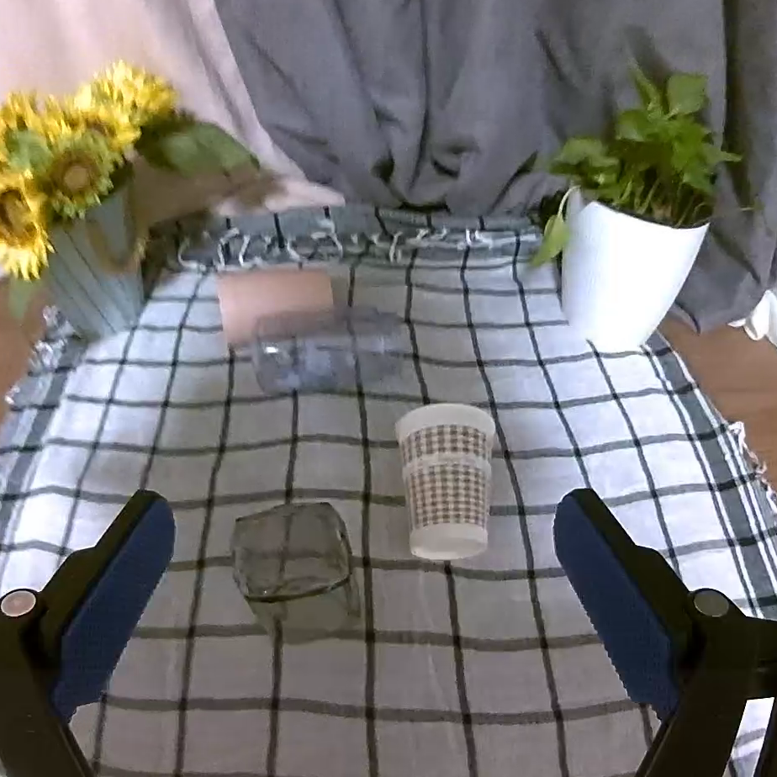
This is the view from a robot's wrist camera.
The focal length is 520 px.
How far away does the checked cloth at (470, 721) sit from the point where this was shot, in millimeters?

251 millimeters

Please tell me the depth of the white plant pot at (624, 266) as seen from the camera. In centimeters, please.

40.3 centimeters

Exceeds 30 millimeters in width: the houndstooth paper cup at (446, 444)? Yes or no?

yes

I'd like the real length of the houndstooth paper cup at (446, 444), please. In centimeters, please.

10.3 centimeters

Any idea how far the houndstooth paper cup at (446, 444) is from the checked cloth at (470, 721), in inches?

7.2 inches

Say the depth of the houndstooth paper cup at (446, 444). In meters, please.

0.332 meters

